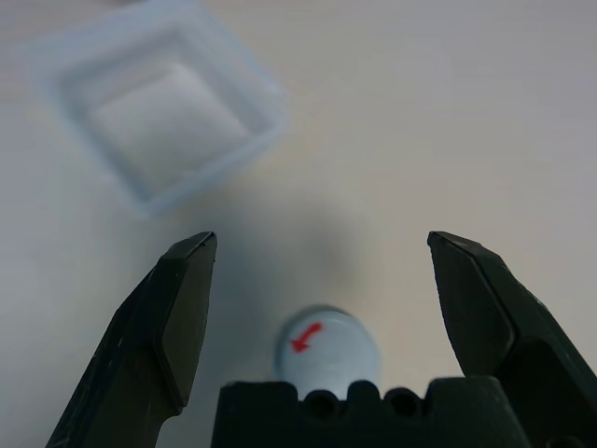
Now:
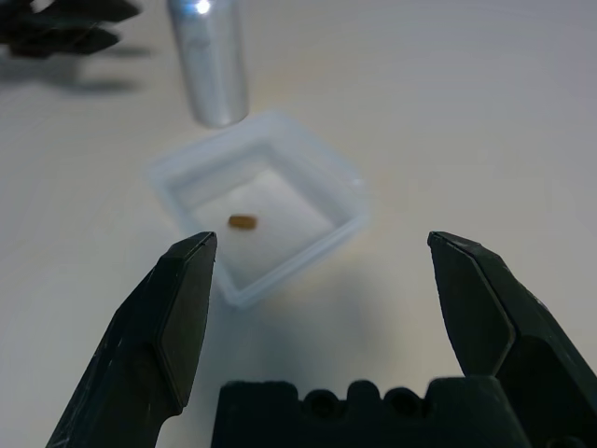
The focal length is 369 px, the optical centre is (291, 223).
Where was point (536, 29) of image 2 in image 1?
out of view
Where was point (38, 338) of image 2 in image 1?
out of view
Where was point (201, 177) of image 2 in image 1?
[102, 71]
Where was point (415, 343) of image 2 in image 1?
[322, 249]
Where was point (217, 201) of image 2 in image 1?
[122, 100]
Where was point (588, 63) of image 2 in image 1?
out of view
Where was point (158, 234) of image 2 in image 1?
[54, 138]
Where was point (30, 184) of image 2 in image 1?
out of view
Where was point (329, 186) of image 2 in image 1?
[248, 87]
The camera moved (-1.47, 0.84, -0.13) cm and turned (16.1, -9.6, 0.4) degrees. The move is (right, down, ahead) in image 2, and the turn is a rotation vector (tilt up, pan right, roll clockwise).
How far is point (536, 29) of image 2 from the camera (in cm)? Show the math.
In image 1: out of view, so can't triangulate
Depth by eye ≈ 47.6 cm
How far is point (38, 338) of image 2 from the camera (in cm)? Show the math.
In image 1: out of view, so can't triangulate
Depth by eye ≈ 20.9 cm
